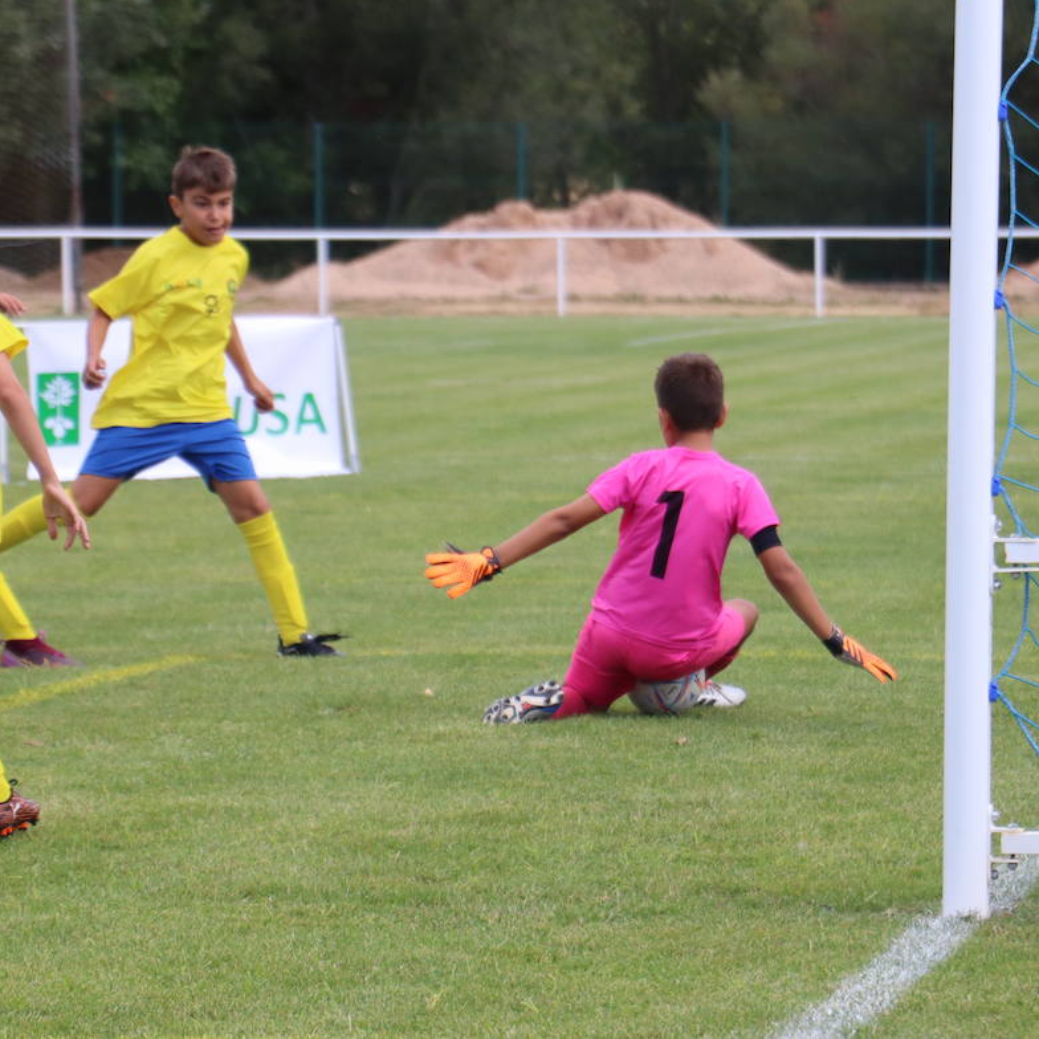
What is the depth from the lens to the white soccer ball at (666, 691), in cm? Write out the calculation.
Edges: (628, 696), (704, 680)
Actual span across the line of sight ≈ 23.9 cm
Apparent span = √((704 − 628)² + (696 − 680)²) = 78 px
Focal length ≈ 4260 px
Depth = focal length × actual span ÷ apparent span = 4260 × 23.9 ÷ 78 = 1305.3 cm
